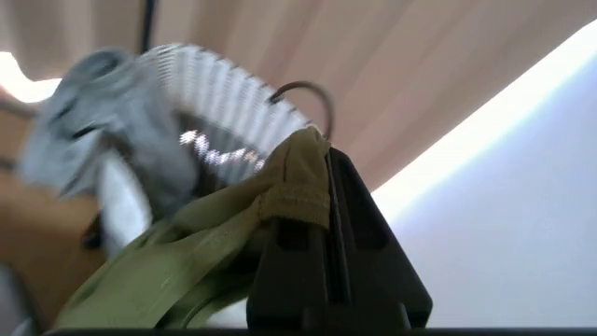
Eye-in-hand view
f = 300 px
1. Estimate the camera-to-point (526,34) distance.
That's 63.0cm.
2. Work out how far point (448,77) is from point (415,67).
~8.4cm
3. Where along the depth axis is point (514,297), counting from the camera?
Roughly 63.2cm.
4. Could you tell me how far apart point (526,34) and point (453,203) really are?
The distance is about 41.7cm.
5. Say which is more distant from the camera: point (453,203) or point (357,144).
Point (357,144), I'd say.
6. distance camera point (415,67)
Approximately 72.8cm.
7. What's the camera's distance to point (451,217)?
Close to 79.3cm.
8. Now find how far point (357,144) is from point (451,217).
I'd say 33.1cm.
